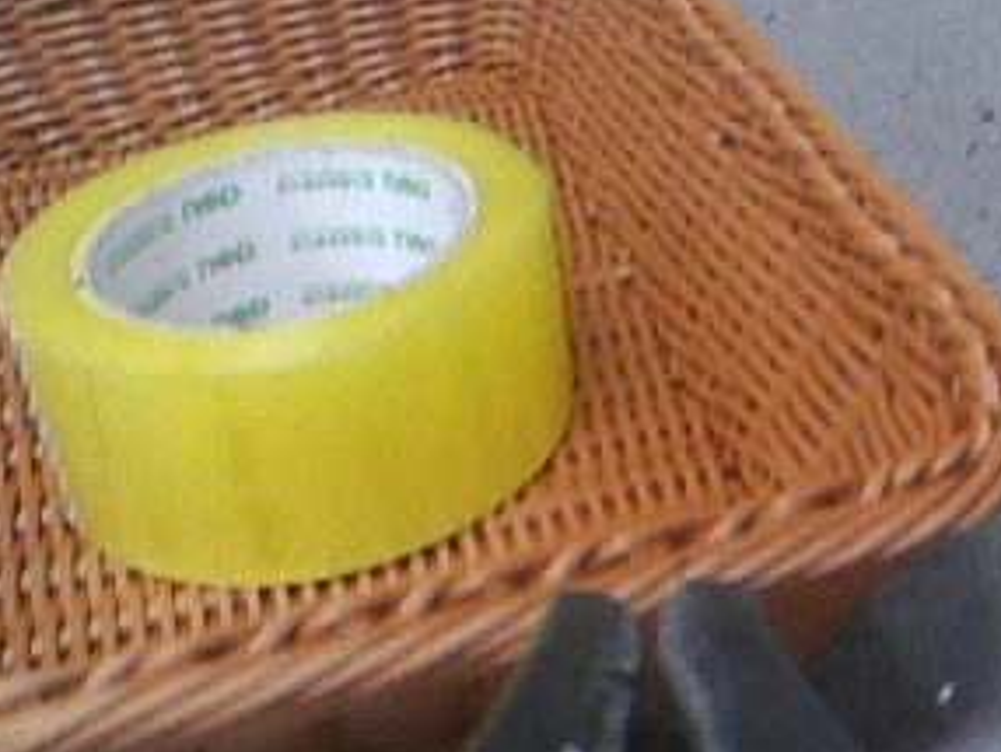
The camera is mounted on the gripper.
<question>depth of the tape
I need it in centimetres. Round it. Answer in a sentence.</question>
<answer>The distance between the lens and the tape is 31 cm.</answer>
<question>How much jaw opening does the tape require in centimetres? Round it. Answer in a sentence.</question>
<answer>For the tape, the width is 10 cm.</answer>
